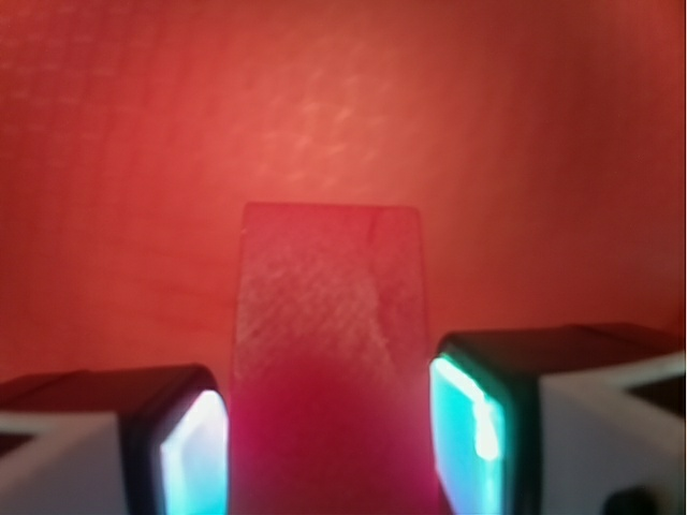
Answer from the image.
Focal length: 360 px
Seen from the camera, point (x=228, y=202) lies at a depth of 10 centimetres.
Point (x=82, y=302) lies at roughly 11 centimetres from the camera.
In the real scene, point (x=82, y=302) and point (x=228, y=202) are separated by 6 centimetres, point to point.
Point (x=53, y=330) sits 11 centimetres from the camera.
